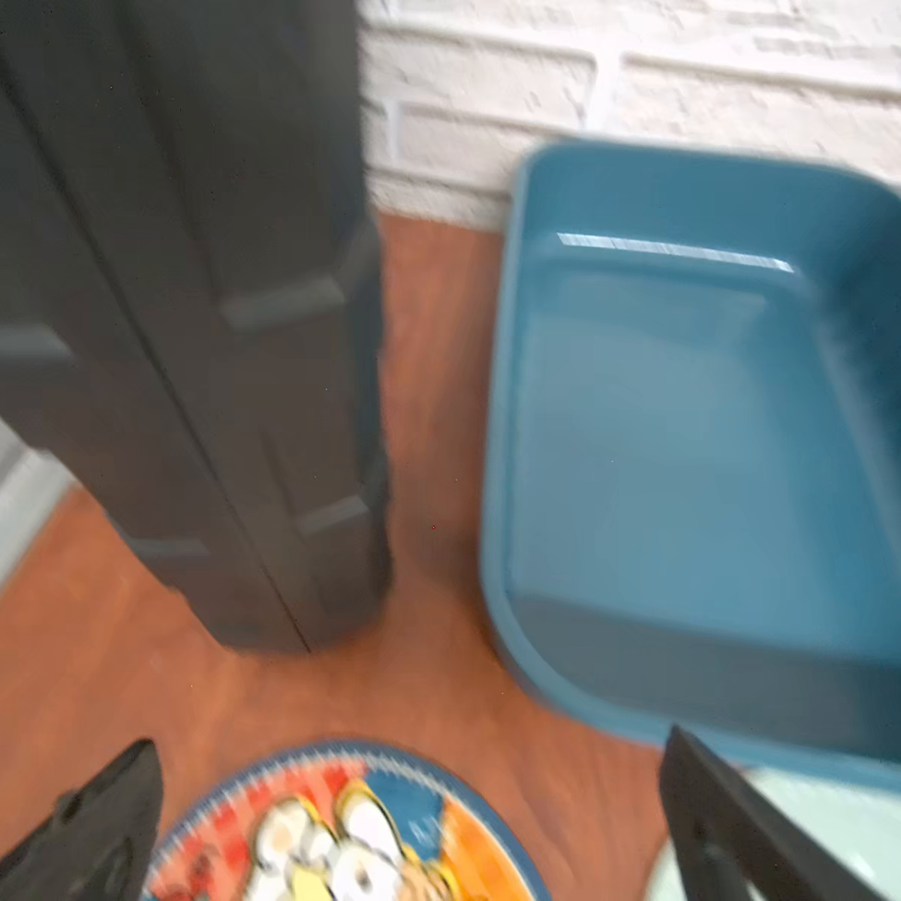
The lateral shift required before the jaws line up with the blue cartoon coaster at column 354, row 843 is 2.4 cm to the left.
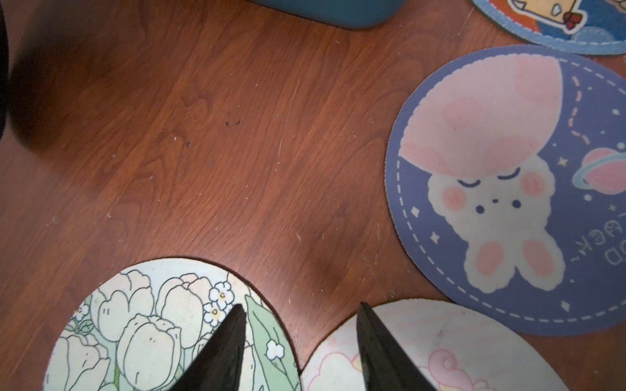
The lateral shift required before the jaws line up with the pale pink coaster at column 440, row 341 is 8.3 cm to the right.
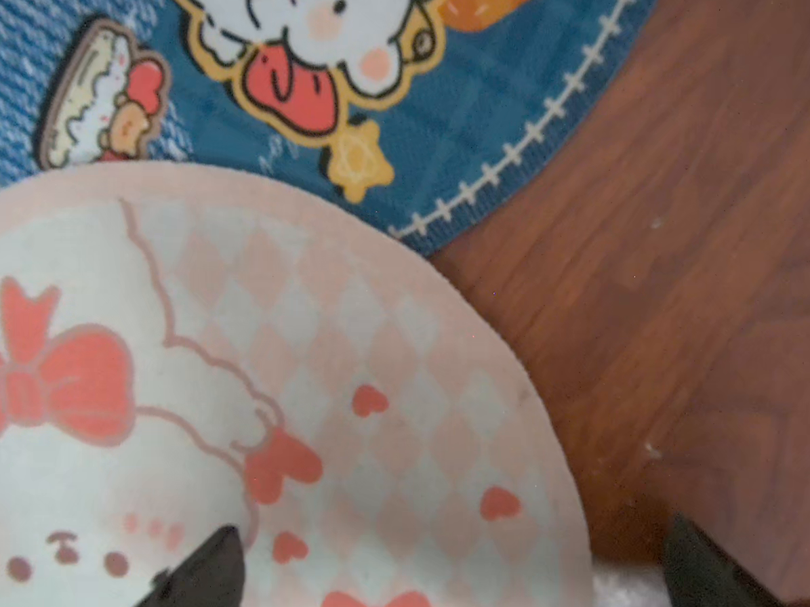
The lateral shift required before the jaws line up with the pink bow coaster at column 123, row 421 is 7.5 cm to the left.
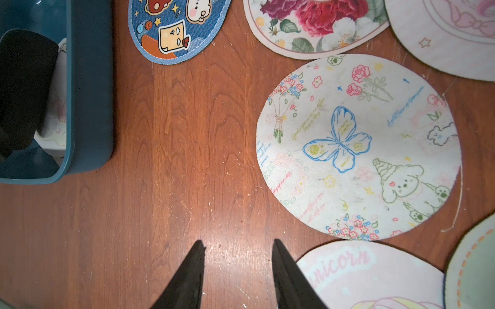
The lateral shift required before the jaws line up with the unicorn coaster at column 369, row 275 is 12.6 cm to the right.
